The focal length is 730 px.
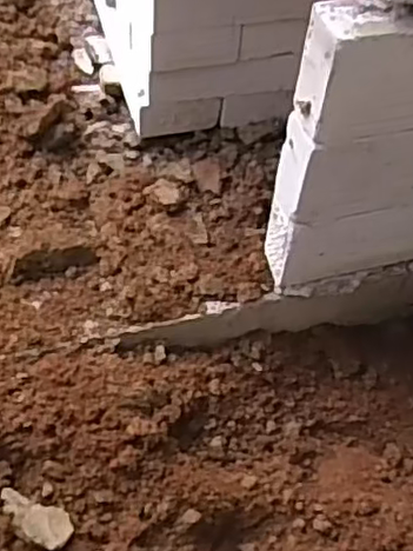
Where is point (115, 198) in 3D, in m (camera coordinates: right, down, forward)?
(-0.183, -0.157, 1.479)

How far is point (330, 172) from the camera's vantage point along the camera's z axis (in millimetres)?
1157

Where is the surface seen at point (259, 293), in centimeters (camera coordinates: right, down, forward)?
(10.0, 3.4, 137.1)

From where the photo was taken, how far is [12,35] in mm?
1672

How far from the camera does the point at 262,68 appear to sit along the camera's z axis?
1468 millimetres

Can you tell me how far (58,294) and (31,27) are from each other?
0.719 m

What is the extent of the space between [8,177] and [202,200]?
407mm

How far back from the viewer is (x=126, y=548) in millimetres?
1173

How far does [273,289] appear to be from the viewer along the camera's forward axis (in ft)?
4.513

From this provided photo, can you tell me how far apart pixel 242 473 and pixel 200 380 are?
184mm

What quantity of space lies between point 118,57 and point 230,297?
63.0 cm

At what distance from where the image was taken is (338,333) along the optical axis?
150.6 cm

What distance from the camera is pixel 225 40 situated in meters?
1.405

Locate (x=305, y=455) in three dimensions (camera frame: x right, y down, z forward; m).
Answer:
(0.190, 0.343, 1.405)

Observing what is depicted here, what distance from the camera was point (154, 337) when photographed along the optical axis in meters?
1.373

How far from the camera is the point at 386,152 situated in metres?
1.166

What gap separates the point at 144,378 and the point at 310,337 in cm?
39.0
